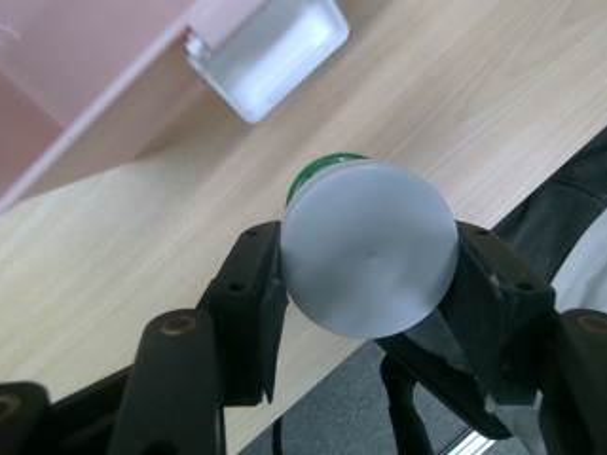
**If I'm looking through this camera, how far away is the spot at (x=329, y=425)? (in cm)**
Approx. 114.2cm.

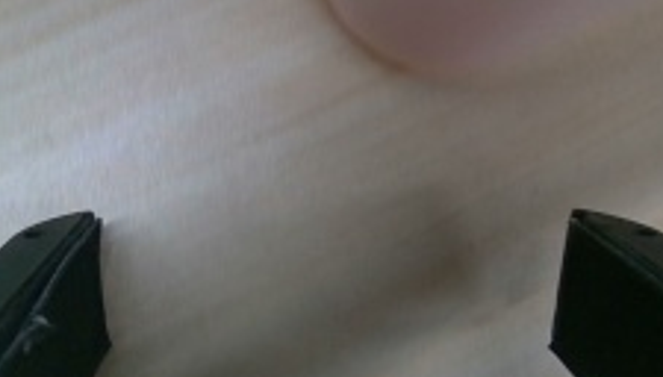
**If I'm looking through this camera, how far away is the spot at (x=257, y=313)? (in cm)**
Approx. 10.8cm.

